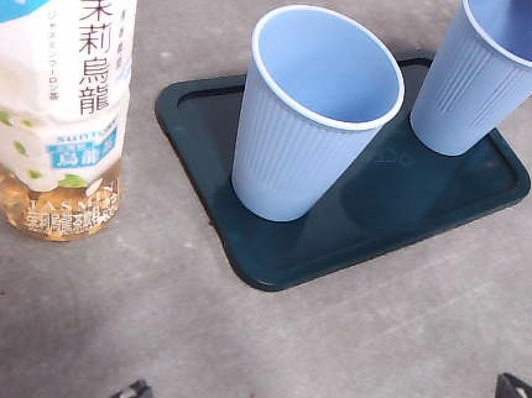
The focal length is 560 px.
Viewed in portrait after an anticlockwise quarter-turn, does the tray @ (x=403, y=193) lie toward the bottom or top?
top
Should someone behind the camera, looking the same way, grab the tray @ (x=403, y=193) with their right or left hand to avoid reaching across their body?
right
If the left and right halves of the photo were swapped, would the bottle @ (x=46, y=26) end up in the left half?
no
